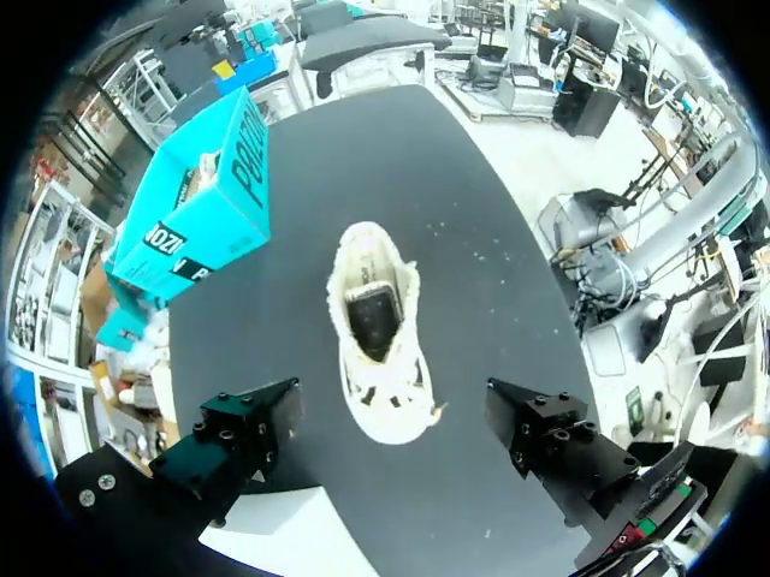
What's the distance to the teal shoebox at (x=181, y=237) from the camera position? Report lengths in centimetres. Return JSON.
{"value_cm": 27.1}
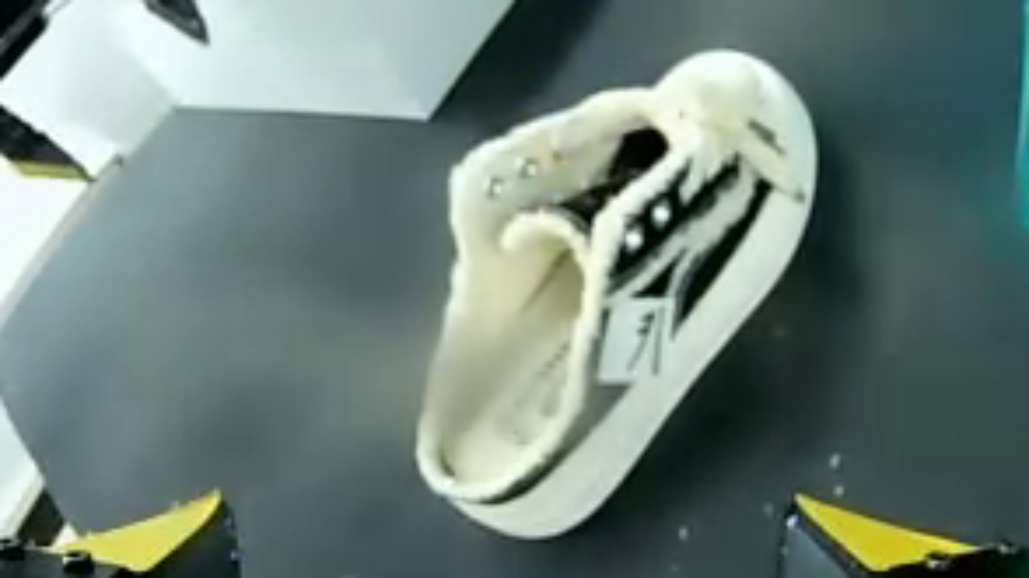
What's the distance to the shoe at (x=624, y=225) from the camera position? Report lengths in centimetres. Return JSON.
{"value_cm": 26.7}
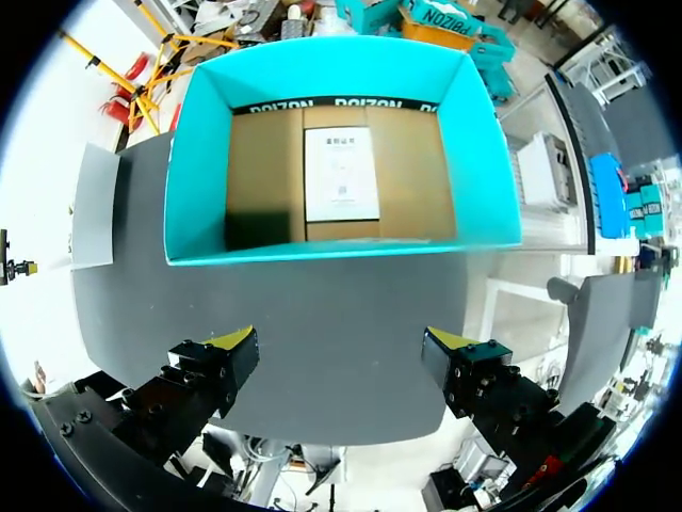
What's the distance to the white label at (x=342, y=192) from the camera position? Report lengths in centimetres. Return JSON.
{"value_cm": 34.7}
